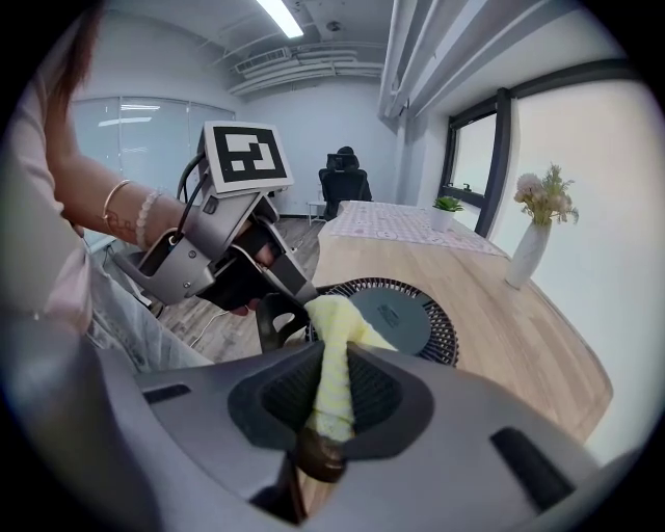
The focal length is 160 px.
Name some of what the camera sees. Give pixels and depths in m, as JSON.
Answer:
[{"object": "yellow cloth", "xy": [338, 333], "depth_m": 0.106}]

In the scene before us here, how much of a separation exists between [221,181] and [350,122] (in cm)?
338.1

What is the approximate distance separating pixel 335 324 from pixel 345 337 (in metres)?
0.012

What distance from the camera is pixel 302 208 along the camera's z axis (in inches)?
130.14

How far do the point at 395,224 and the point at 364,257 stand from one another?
1.194ft

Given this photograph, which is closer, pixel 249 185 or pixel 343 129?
pixel 249 185

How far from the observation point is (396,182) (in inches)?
94.29

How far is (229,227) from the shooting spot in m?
0.092

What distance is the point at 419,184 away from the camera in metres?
1.771

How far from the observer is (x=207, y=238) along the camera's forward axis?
8.6cm

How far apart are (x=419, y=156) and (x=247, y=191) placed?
2.492 m

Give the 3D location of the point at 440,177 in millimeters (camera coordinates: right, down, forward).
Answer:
(1329, -1139, 1619)

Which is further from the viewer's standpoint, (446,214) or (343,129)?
(343,129)

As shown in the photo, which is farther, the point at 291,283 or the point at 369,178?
the point at 369,178

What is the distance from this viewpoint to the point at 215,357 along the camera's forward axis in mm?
836

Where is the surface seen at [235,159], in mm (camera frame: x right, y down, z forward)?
(-70, -75, 86)

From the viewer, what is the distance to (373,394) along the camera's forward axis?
6.9cm

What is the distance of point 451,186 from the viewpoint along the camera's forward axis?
1.531 m
